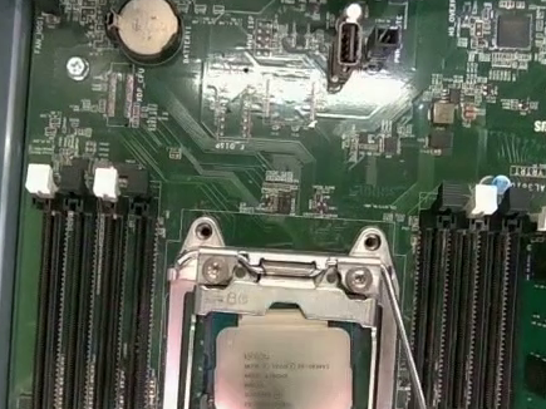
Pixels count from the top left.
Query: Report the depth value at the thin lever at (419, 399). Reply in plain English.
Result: Along the camera's viewing axis, the thin lever at (419, 399) is 16.2 centimeters out.
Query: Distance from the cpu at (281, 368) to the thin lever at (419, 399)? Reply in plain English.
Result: The distance from the thin lever at (419, 399) to the cpu at (281, 368) is 4.9 centimeters.
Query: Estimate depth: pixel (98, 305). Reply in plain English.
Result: The image puts pixel (98, 305) at a depth of 16.0 centimeters.
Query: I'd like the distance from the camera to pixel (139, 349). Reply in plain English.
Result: The depth at pixel (139, 349) is 15.9 centimeters.
